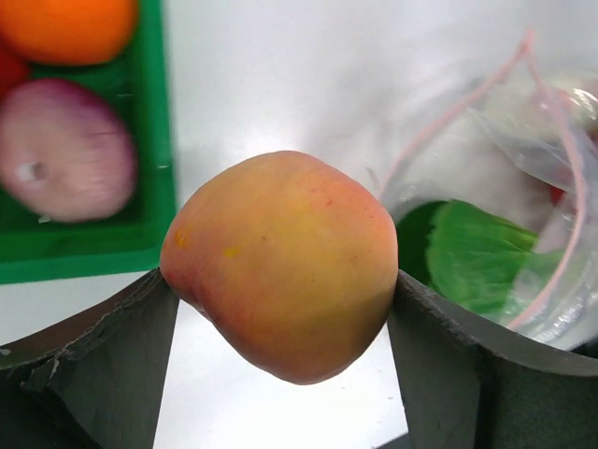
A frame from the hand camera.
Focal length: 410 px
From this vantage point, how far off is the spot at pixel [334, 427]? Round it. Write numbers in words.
thirty-four centimetres

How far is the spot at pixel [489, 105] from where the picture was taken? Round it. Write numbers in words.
thirty-six centimetres

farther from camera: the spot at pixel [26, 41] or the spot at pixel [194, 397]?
the spot at pixel [194, 397]

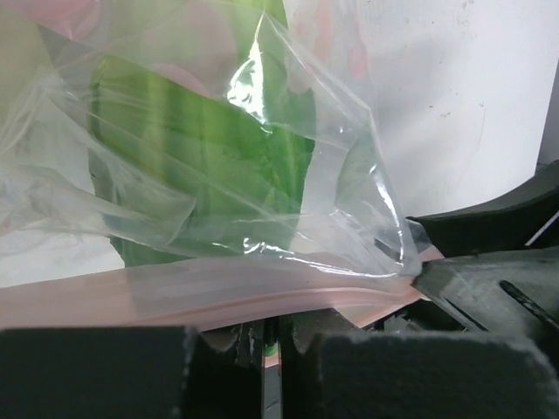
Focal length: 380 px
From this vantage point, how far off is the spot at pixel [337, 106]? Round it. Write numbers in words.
twenty-nine centimetres

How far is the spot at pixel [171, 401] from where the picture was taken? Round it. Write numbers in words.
three centimetres

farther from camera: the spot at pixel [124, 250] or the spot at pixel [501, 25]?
the spot at pixel [501, 25]

